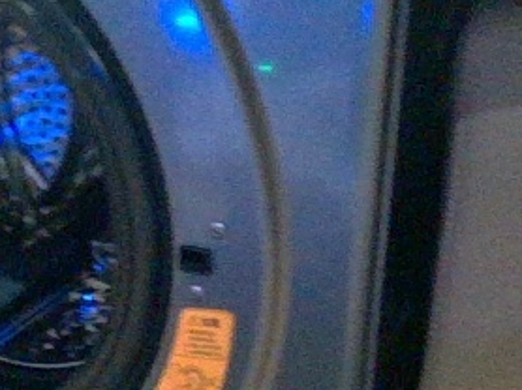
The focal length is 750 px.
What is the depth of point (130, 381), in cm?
44.2
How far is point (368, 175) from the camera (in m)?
0.331
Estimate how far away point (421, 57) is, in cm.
33.0
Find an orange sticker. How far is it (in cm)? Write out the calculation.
Pixel: (198, 355)
Endpoints: (171, 350), (230, 362)
Span in the image = √((230 − 171)² + (362 − 350)²) = 60 px
True span ≈ 3.4 cm
Distance from the camera = focal length × true span / span in the image = 750 × 3.4 / 60 = 42.5 cm
